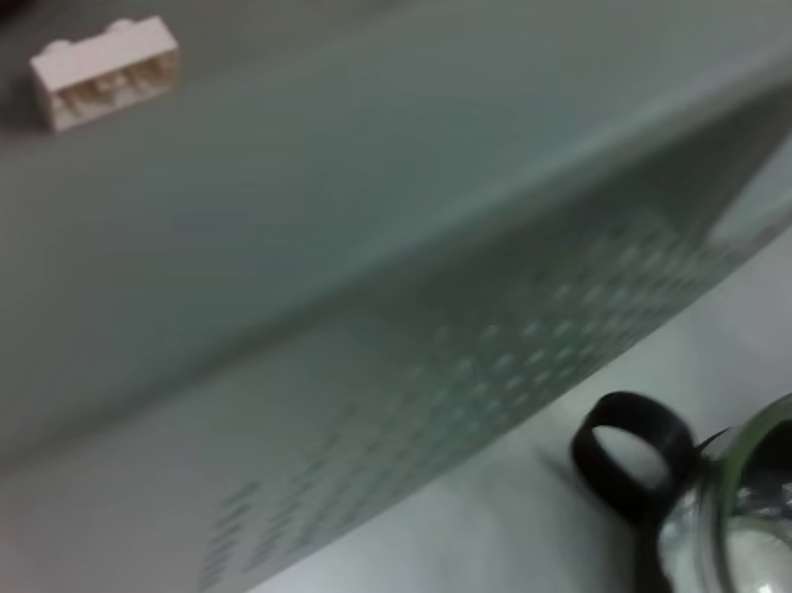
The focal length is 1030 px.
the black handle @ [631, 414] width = 2.5 cm
